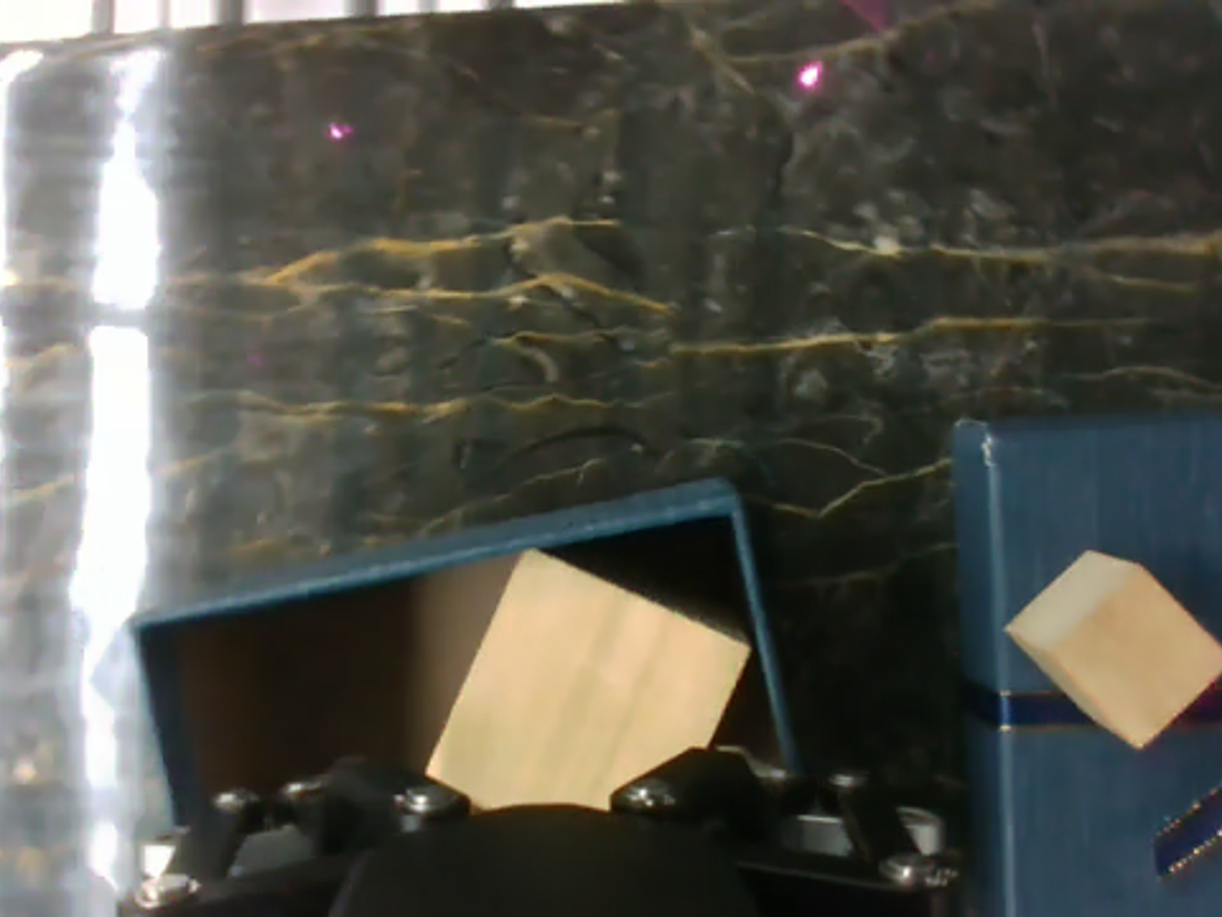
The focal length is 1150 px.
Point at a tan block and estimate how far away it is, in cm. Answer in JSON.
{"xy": [1108, 635], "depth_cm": 25.4}
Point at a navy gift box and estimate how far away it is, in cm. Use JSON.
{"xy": [306, 671], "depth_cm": 33.3}
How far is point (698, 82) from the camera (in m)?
0.321
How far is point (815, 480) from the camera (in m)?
0.320
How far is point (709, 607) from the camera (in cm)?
31.6
